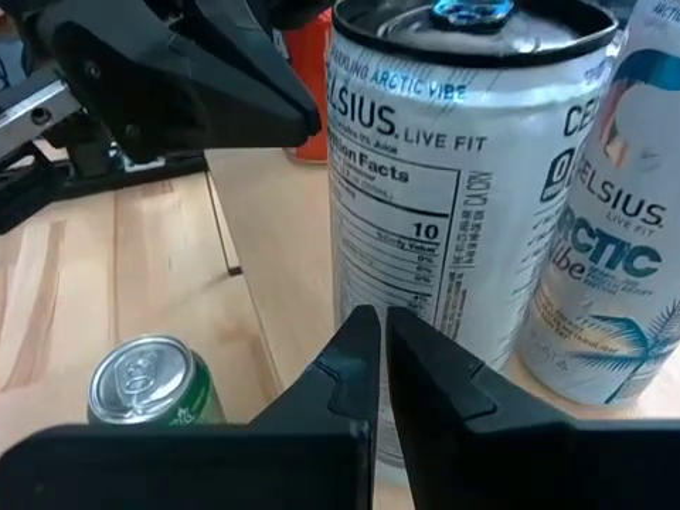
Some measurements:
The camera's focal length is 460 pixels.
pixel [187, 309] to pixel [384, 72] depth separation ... 36 cm
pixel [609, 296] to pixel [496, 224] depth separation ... 6 cm
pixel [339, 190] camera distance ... 10 cm
